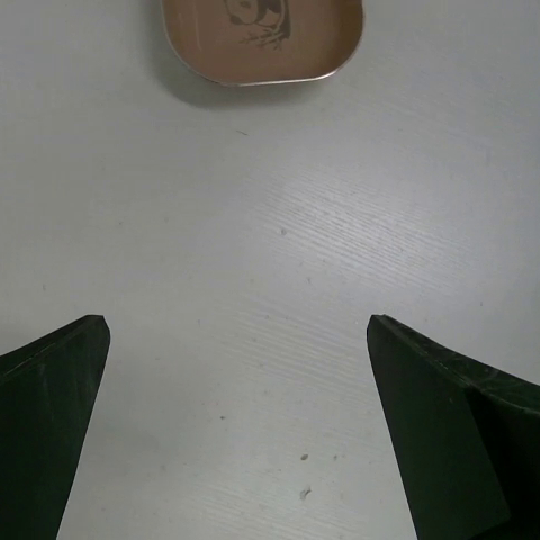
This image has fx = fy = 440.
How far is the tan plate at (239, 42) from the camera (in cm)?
31.3
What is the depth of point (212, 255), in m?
0.33
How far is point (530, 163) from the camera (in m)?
0.36
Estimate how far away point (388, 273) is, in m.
0.34
